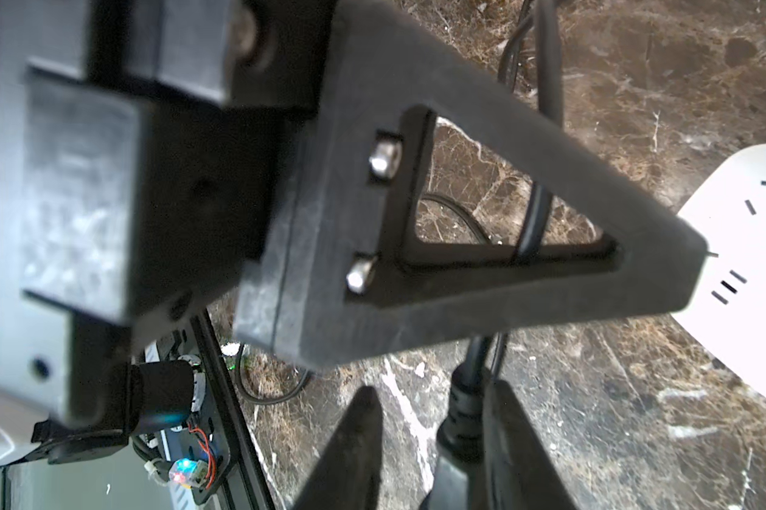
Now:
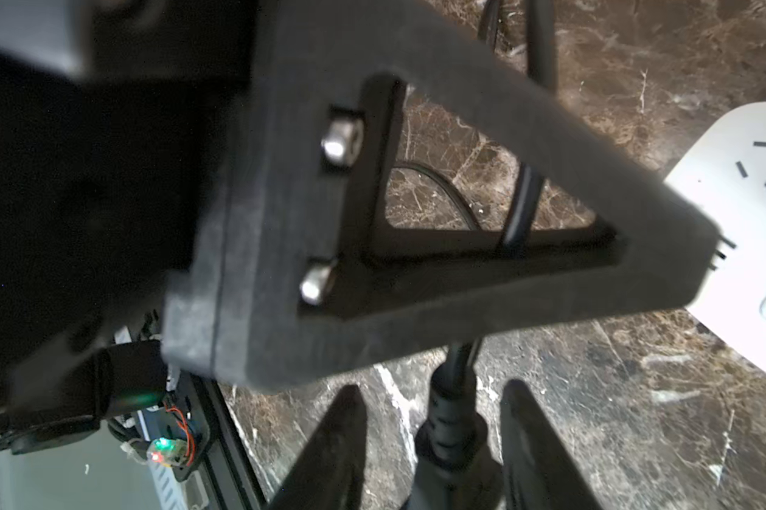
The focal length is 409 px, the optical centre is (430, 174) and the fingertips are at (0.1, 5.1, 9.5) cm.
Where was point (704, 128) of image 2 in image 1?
[714, 167]
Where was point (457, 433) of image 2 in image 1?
[474, 431]
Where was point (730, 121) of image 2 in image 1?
[738, 160]
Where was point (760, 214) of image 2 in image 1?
out of view
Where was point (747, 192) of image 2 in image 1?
[756, 229]
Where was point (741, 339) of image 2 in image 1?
[754, 374]
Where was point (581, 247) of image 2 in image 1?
[587, 257]
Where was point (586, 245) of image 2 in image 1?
[591, 257]
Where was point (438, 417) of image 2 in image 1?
[458, 411]
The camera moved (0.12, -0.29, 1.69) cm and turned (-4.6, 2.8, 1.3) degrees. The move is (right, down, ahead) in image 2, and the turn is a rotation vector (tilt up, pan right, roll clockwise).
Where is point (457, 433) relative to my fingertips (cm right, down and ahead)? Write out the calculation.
Match in image 1: (474, 431)
Lens distortion: small
Without the rotation = (474, 431) rotated by (4.6, -2.8, -1.3) degrees = (458, 386)
Disparity in y = 386 − 433 = -47 px
Pixels from centre = 386 − 174 = 212 px
Depth = (focal length × move down − pixels from centre × move ahead) / disparity = (409 × (-0.29) − 212 × 1.69) / (-47) = (-118.61 − 358.28) / (-47) = -476.89 / (-47) = 10.1 cm
Right of the camera ≈ 0.7 cm
Down from the camera ≈ 6.0 cm
From the fingertips = (right, down, depth) − fingertips = (0.7, 6.0, 10.1) − (0.1, 5.1, 9.5) = (0.6, 0.9, 0.6) cm
Between the fingers? maybe
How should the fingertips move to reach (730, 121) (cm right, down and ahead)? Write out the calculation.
Match in image 1: (738, 160)
Lens distortion: small
Without the rotation = (738, 160) rotated by (4.6, -2.8, -1.3) degrees = (709, 121)
Disparity in x = 709 − 730 = -21 px
Pixels from centre = 709 − 430 = 279 px
Depth = (focal length × move right − pixels from centre × move ahead) / disparity = (409 × 0.12 − 279 × 1.69) / (-21) = (49.08 − 471.51) / (-21) = -422.43 / (-21) = 20.1 cm
Right of the camera = (x − centre x) × depth / focal length = (730 − 430) × 20.1 / 409 = 14.7 cm
Down from the camera = (y − centre y) × depth / focal length = (121 − 174) × 20.1 / 409 = -2.6 cm
From the fingertips = (right, down, depth) − fingertips = (14.7, -2.6, 20.1) − (0.1, 5.1, 9.5) = (14.6, -7.7, 10.6) cm
Between the fingers? no
